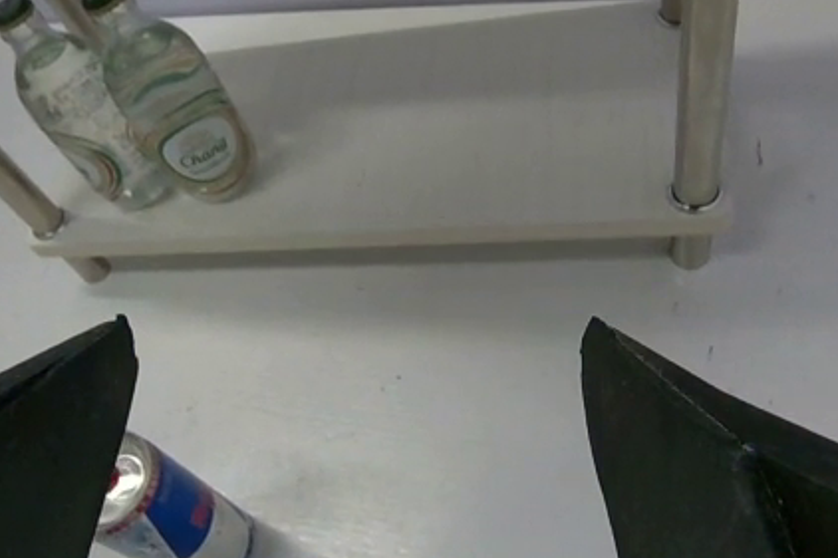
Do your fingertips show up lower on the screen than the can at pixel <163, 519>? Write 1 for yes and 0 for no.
0.
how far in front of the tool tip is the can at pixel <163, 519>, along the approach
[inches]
Counting only the direction the gripper points, the can at pixel <163, 519> is ahead of the jaw tips by 2.3 in.
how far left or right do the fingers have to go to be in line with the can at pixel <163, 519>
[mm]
The left-right offset of the can at pixel <163, 519> with respect to the end effector is 102 mm to the left.
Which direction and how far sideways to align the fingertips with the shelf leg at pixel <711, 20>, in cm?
The left/right gap between the gripper fingers and the shelf leg at pixel <711, 20> measures 15.0 cm to the right.
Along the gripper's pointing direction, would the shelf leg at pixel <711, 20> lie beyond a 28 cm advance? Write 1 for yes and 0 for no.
0
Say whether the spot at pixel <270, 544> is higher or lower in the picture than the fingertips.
The spot at pixel <270, 544> is lower in the picture.
